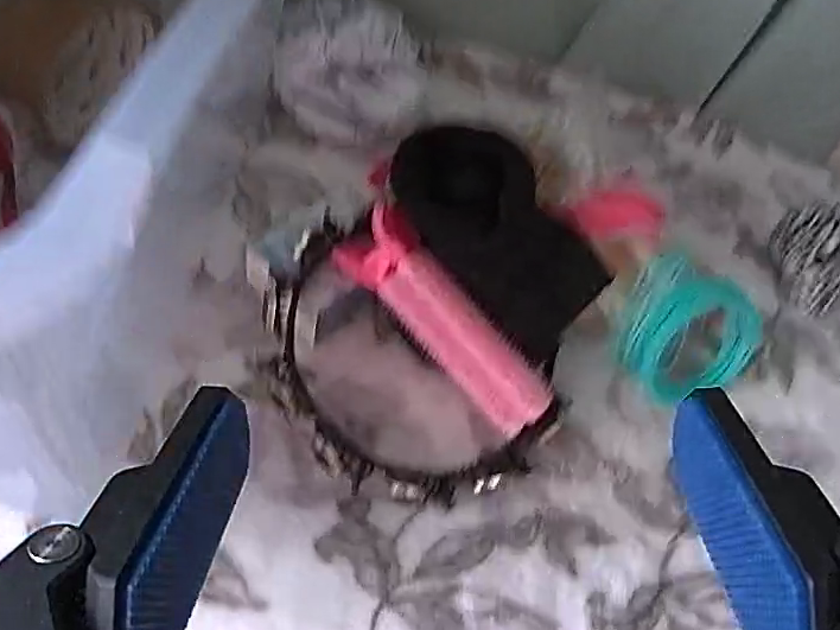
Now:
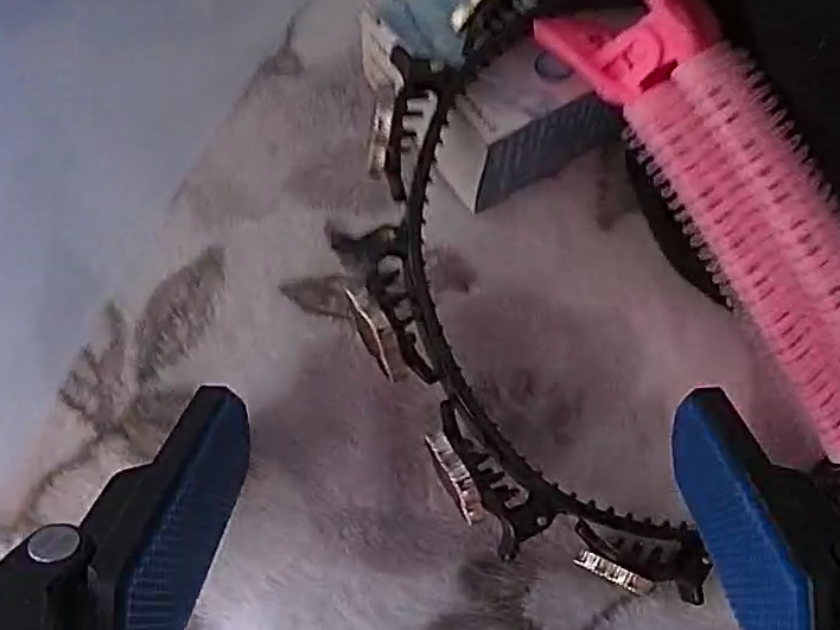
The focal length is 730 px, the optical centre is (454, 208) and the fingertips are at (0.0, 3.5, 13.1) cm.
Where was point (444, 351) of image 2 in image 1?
[311, 403]
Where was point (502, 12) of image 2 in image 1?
[316, 245]
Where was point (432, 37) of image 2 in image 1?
[283, 263]
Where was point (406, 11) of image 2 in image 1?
[267, 248]
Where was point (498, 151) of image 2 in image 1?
[322, 313]
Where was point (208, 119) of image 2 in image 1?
[174, 309]
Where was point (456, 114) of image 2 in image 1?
[300, 297]
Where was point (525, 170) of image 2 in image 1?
[337, 320]
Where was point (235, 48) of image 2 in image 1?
[178, 270]
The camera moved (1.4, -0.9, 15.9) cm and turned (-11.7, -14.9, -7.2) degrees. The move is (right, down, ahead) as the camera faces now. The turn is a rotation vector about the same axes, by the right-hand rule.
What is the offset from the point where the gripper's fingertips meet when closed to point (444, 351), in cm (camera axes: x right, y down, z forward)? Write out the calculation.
In image 1: (311, 403)
Lens distortion: too large to triangulate
Depth by eye ≈ 11.9 cm
Right of the camera = (x − centre x) × depth ÷ focal length = (444 − 454) × 11.9 ÷ 730 = -0.2 cm
Down from the camera = (y − centre y) × depth ÷ focal length = (351 − 208) × 11.9 ÷ 730 = 2.3 cm
Offset = (right, down, depth) − fingertips = (-0.2, 2.3, 11.9) − (0.0, 3.5, 13.1) = (-0.2, -1.2, -1.2) cm
Is that point where the fingertips would close? maybe
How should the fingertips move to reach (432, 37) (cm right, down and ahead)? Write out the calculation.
In image 1: (283, 263)
Lens distortion: small
With the camera's turn undone = (283, 263) rotated by (11.7, 14.9, 7.2) degrees = (479, 104)
Parallax in y = 104 − 37 = 67 px
Pixels from centre = 104 − 208 = -104 px
Depth = (focal length × move down − pixels from centre × move ahead) ÷ parallax = (730 × (-0.9) − (-104) × 15.9) ÷ 67 = (-657 − (-1653.6)) ÷ 67 = 996.6 ÷ 67 = 14.9 cm
Right of the camera = (x − centre x) × depth ÷ focal length = (432 − 454) × 14.9 ÷ 730 = -0.4 cm
Down from the camera = (y − centre y) × depth ÷ focal length = (37 − 208) × 14.9 ÷ 730 = -3.5 cm
Offset = (right, down, depth) − fingertips = (-0.4, -3.5, 14.9) − (0.0, 3.5, 13.1) = (-0.4, -7.0, 1.8) cm
Is that point where the fingertips would close? no
